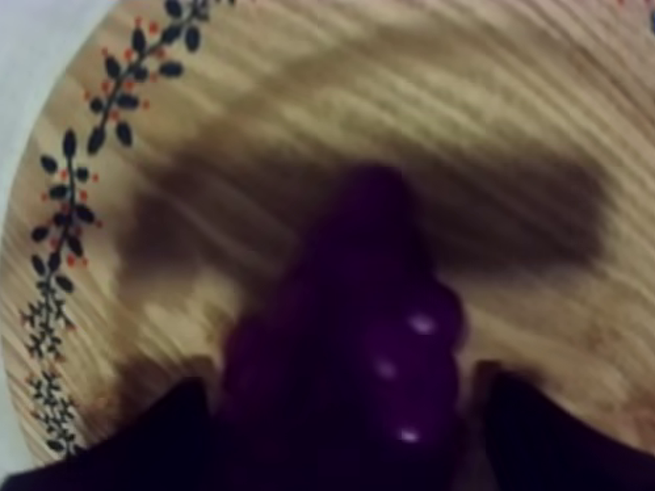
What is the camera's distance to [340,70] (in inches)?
5.56

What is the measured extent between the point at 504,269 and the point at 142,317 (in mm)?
118

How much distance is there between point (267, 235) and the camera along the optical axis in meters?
0.15

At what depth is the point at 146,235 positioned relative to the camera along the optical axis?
158mm

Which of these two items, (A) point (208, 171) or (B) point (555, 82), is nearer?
(B) point (555, 82)

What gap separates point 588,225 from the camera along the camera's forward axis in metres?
0.14

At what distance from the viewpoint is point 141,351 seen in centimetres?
16.7

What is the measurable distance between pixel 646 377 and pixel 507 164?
87 mm

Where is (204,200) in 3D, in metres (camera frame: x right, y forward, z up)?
(-0.038, 0.154, 0.014)

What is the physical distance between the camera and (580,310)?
0.465 feet

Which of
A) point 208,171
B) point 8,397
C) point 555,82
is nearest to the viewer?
point 555,82

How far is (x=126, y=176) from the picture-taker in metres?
0.15

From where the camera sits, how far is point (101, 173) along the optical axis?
0.15 metres

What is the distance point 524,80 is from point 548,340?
0.259ft

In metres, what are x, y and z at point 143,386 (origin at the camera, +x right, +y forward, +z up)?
(-0.066, 0.169, -0.050)

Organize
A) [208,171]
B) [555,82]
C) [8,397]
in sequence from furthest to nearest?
[8,397]
[208,171]
[555,82]

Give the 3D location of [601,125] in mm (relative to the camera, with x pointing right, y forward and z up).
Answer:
(80, 131, 36)

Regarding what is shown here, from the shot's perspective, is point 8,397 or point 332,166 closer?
point 332,166

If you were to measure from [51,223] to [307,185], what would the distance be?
0.09m

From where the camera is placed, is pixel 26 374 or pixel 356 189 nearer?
pixel 356 189

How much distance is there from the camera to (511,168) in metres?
0.14

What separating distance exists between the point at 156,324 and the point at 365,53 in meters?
0.11

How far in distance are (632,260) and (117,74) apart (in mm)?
173
